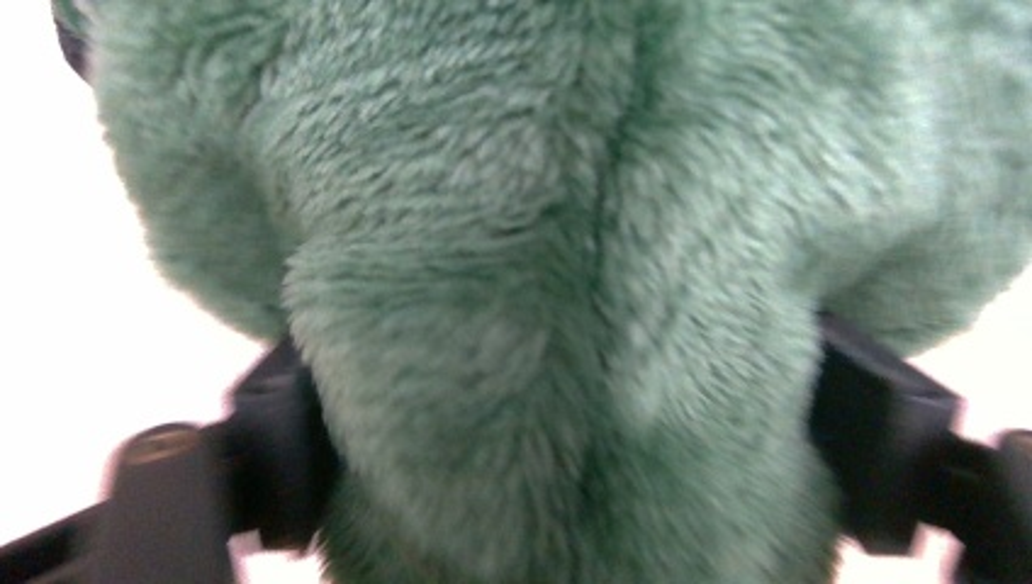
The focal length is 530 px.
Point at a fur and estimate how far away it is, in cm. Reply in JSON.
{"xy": [548, 302], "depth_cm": 7.1}
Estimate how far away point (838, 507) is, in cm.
7.9
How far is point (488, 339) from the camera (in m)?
0.07
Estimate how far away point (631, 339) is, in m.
0.07
